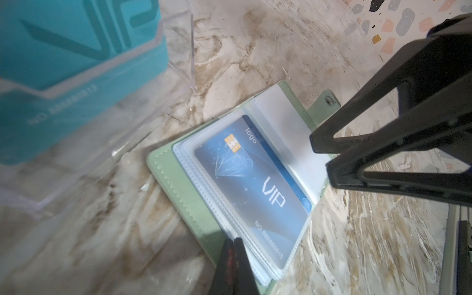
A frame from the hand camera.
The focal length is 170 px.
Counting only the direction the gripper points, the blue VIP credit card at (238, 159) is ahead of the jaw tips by 3.6 cm.
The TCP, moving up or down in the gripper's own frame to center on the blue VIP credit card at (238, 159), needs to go 3.6 cm up.
